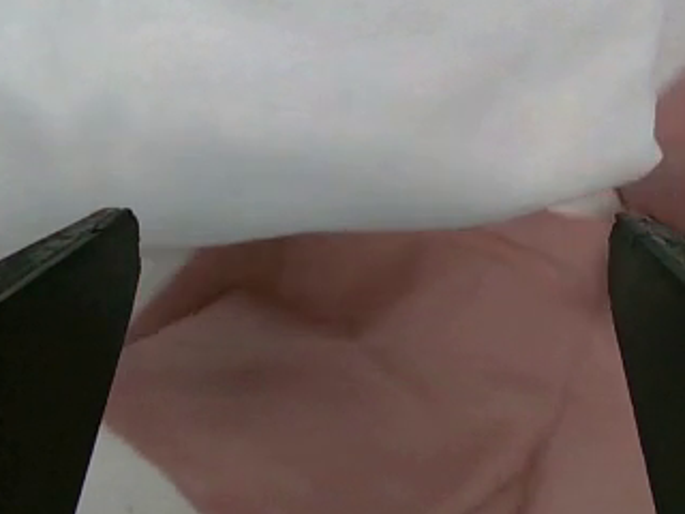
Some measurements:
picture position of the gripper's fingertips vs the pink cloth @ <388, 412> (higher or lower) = higher
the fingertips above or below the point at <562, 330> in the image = above
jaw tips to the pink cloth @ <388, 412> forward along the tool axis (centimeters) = 4.7
